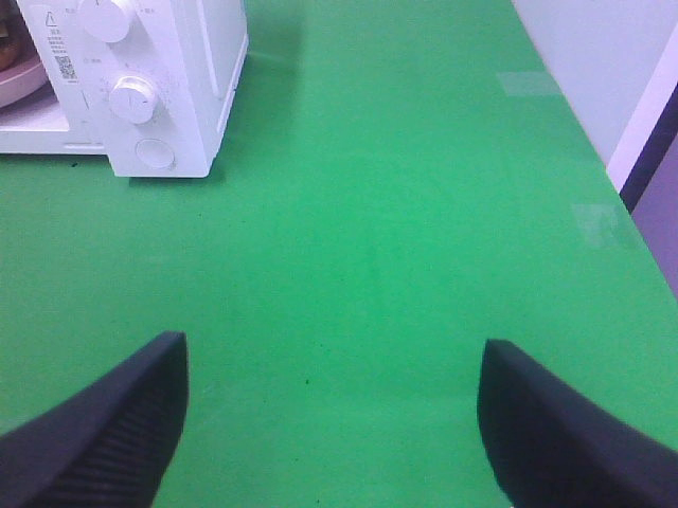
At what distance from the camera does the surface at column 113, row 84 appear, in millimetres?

446 mm

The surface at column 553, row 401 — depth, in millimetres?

92 mm

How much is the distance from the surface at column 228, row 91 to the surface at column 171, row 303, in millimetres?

265 mm

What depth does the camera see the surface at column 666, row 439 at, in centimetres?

35.7 cm

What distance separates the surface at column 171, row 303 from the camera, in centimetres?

43.6 cm

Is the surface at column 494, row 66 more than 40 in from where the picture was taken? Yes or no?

no

